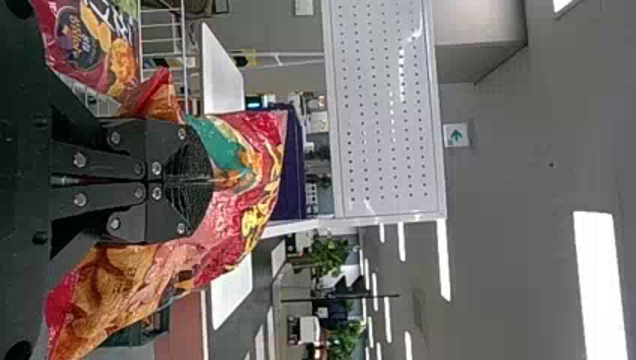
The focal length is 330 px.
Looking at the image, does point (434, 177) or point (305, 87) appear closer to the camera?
point (434, 177)

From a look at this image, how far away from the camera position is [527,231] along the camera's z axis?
2.357 m

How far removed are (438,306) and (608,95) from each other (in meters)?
3.444

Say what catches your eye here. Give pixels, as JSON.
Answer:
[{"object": "crumpled red bag", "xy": [246, 216]}]

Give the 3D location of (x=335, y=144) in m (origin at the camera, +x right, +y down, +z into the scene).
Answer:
(0.021, -0.058, 0.559)

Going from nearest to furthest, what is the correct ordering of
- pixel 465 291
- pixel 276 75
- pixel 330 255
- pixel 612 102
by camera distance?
pixel 612 102, pixel 276 75, pixel 465 291, pixel 330 255

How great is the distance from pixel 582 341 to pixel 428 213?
6.763 ft

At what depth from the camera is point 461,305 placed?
3595mm

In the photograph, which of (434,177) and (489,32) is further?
(489,32)

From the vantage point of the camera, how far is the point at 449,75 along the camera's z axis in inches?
109.88

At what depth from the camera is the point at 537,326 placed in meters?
2.272

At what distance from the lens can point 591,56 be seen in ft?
5.650

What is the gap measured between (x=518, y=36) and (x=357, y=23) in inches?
87.13

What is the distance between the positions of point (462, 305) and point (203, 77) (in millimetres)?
3535

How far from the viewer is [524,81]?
230.1 cm

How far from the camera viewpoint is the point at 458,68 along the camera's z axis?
104.58 inches

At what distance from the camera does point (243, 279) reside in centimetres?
159.8

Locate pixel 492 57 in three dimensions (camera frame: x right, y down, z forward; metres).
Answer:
(1.298, -0.924, 2.471)
